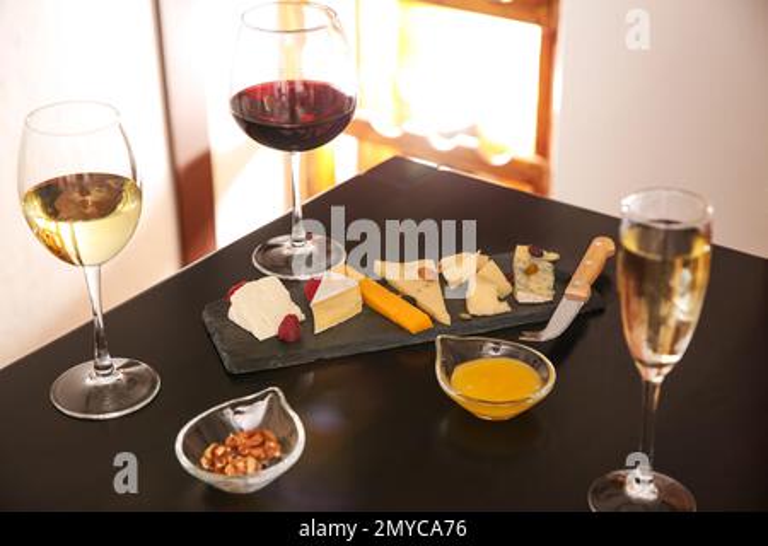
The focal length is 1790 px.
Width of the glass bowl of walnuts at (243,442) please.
0.08 metres
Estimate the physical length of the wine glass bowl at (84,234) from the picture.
0.21 metres
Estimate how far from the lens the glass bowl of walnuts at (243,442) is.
1.17 metres
